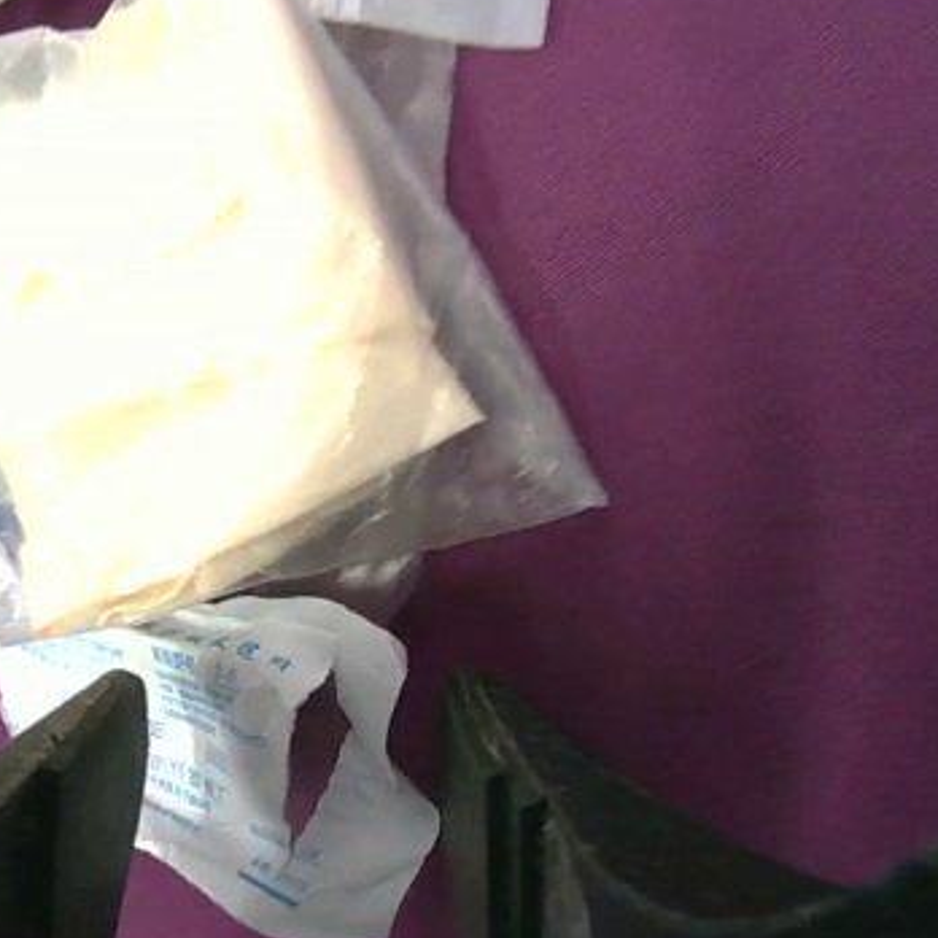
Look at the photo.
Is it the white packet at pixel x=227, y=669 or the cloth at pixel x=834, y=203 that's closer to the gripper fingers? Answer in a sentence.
Looking at the white packet at pixel x=227, y=669 and the cloth at pixel x=834, y=203, the one closer to the robot's fingers is the white packet.
